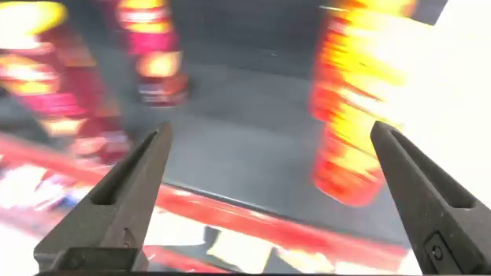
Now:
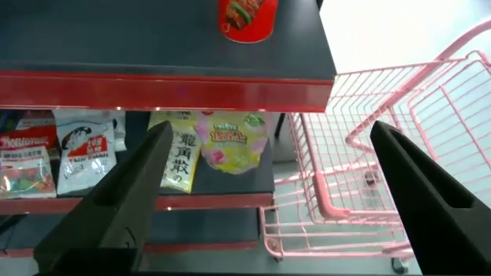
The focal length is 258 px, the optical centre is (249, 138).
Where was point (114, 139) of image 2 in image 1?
hidden
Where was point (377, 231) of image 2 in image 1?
out of view
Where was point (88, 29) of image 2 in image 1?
[206, 158]
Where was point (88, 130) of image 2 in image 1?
hidden
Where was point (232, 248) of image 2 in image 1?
out of view
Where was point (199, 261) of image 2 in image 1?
out of view
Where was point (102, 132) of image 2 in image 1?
hidden
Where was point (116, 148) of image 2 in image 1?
hidden
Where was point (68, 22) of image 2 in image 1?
[194, 149]
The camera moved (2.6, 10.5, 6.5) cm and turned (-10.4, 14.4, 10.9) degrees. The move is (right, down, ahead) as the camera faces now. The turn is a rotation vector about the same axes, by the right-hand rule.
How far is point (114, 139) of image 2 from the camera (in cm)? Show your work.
In image 1: hidden, so can't triangulate
Estimated depth ≈ 64.0 cm
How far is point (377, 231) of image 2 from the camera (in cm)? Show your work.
In image 1: out of view, so can't triangulate
Estimated depth ≈ 119.0 cm
